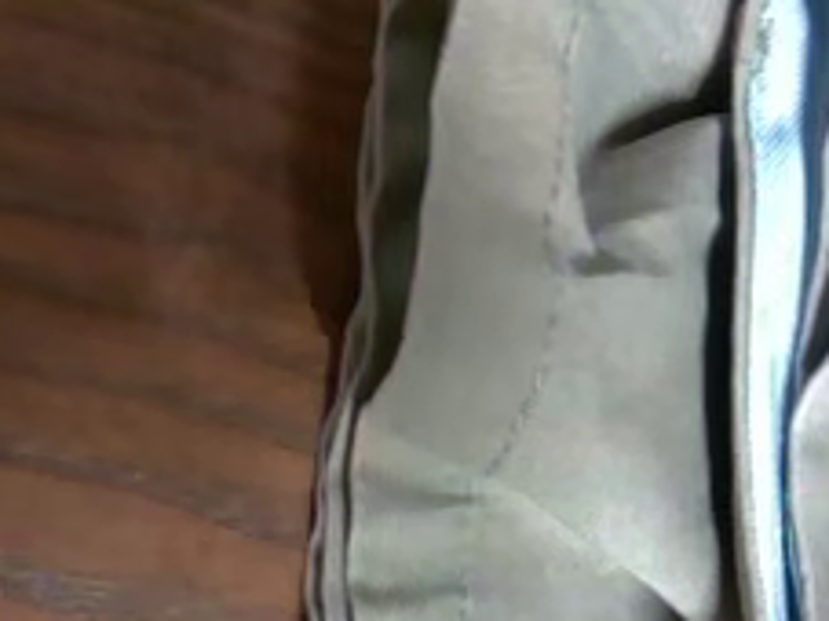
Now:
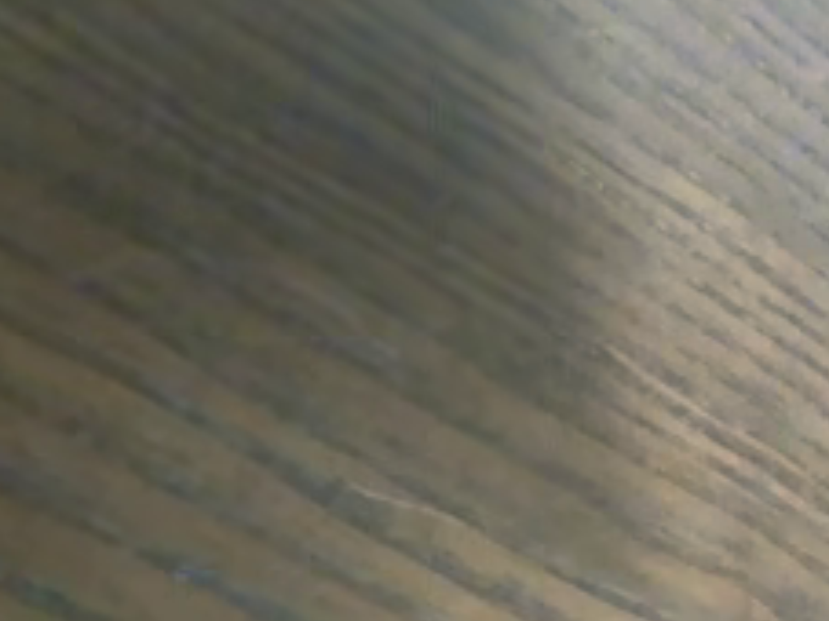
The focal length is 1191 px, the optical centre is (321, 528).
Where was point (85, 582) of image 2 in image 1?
out of view
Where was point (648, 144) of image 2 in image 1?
out of view
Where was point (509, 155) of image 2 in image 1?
out of view
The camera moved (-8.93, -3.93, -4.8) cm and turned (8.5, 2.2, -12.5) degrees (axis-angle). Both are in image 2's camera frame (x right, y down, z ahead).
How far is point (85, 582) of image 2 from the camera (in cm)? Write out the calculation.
Same point in image 1: out of view, so can't triangulate
Depth by eye ~ 16.3 cm
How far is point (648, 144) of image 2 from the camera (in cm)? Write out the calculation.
Same point in image 1: out of view, so can't triangulate
Depth by eye ~ 19.8 cm
